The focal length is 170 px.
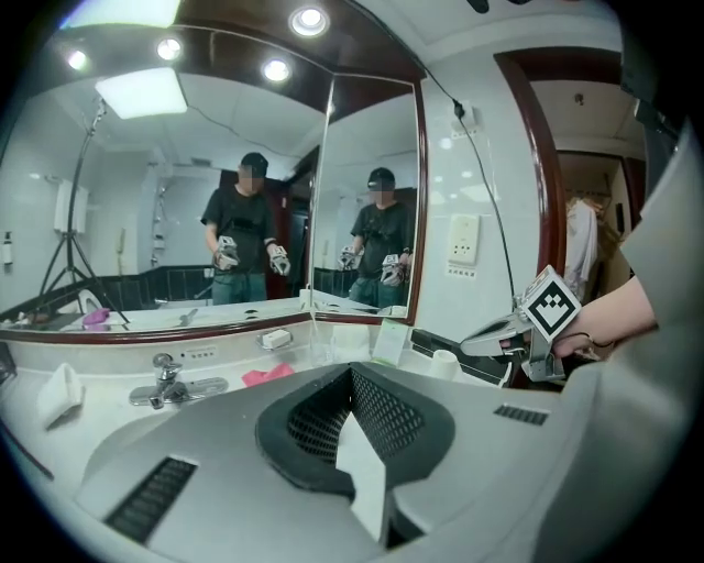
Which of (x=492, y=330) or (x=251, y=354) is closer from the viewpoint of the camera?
(x=492, y=330)

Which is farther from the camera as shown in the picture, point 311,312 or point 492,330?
point 311,312

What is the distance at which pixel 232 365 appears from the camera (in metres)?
0.41

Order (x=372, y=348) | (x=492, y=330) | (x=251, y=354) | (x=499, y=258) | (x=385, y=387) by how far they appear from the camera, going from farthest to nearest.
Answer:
(x=372, y=348) → (x=251, y=354) → (x=499, y=258) → (x=492, y=330) → (x=385, y=387)

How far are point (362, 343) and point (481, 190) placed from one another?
61.8cm

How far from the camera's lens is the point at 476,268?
421 millimetres

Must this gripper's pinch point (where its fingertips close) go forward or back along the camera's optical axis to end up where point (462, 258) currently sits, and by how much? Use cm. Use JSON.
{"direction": "forward", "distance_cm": 33.2}

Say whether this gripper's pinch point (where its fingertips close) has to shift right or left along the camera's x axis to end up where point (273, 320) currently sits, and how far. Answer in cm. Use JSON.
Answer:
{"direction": "left", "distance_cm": 24.5}

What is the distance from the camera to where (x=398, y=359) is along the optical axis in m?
0.48

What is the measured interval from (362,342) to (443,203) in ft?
1.78

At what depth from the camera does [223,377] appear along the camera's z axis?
351mm

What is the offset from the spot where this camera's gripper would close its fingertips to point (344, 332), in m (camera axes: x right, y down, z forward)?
(-0.020, 0.132, 0.434)

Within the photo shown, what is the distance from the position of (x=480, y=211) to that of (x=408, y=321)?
0.44 m

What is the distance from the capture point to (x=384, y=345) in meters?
0.52

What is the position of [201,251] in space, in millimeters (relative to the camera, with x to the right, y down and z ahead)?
(-1917, -352, 1740)

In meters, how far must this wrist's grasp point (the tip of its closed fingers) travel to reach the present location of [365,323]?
0.48

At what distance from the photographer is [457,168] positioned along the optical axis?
430mm

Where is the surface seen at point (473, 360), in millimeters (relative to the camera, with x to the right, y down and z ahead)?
(393, 259, 417)

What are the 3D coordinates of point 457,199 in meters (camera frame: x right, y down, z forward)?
(0.348, -0.252, 0.447)

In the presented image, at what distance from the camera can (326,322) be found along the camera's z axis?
1.886 ft

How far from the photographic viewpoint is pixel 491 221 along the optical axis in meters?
0.38

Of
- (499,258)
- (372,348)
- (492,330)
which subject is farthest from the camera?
(372,348)

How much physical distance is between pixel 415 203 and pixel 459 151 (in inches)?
9.59

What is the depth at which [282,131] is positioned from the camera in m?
1.07

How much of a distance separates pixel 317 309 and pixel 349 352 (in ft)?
0.62

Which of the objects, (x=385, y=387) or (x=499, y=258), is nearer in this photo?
(x=385, y=387)

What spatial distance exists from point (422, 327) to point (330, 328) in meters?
0.34
